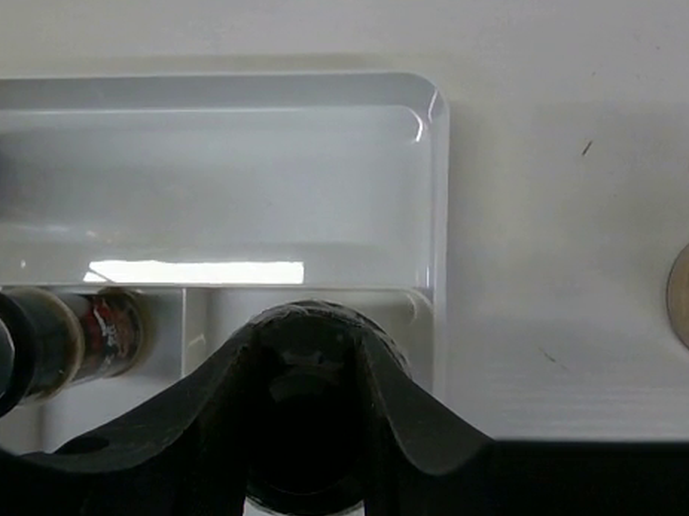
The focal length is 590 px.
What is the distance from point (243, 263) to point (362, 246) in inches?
2.19

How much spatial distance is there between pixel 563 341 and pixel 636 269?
46 mm

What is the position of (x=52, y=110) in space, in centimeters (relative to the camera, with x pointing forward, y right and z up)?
(28.0, -14.2, 7.2)

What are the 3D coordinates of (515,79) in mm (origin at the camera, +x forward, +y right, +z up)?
(272, 79, 83)

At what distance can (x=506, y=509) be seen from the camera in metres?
0.033

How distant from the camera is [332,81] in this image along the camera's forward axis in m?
0.272

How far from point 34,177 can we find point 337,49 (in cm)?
15.8

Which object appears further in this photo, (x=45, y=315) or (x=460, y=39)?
(x=460, y=39)

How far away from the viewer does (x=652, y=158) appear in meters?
0.268

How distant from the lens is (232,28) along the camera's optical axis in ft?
0.917

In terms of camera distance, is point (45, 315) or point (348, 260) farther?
point (348, 260)

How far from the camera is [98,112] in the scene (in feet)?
0.914

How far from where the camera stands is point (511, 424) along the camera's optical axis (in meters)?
0.263

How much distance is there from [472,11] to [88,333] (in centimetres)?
22.0

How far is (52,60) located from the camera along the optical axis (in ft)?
0.927

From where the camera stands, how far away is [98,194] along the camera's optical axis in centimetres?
27.6
